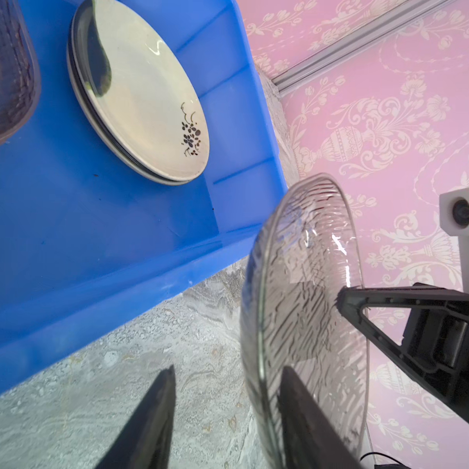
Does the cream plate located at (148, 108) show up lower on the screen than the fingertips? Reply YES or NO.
NO.
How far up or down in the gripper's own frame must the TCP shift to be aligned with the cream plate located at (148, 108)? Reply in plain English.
In gripper coordinates, the vertical correction needed to align with the cream plate located at (148, 108) is 0.072 m up.
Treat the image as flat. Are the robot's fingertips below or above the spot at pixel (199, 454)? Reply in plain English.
The robot's fingertips appear above the spot at pixel (199, 454) in the image.
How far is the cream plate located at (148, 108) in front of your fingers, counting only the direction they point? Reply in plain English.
The forward offset of the cream plate located at (148, 108) from the gripper's fingertips along the gripper's axis is 0.210 m.
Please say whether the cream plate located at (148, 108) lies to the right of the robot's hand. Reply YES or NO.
NO
